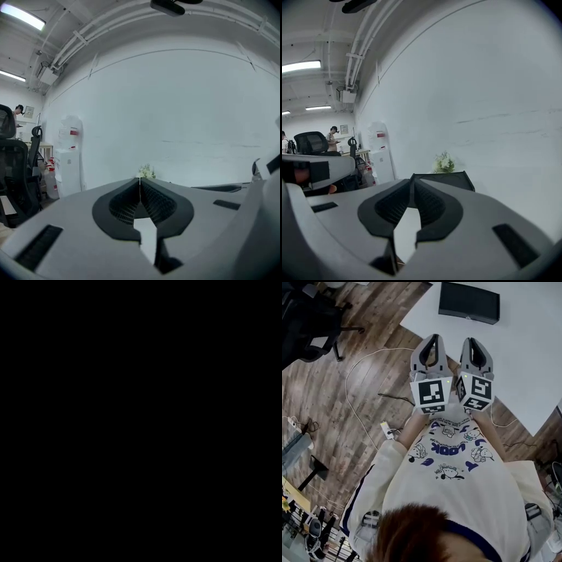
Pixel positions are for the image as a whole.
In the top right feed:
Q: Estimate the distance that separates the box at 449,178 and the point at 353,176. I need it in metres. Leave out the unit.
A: 1.096
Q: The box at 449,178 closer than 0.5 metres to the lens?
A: yes
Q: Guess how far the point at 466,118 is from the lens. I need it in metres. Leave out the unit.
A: 0.492
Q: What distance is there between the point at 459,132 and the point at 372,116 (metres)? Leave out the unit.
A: 1.865
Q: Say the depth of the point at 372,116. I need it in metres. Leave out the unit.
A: 1.673
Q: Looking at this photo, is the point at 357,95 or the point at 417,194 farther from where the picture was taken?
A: point at 357,95
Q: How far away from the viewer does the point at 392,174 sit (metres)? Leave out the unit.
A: 1.301
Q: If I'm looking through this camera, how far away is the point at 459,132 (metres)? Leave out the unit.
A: 0.538
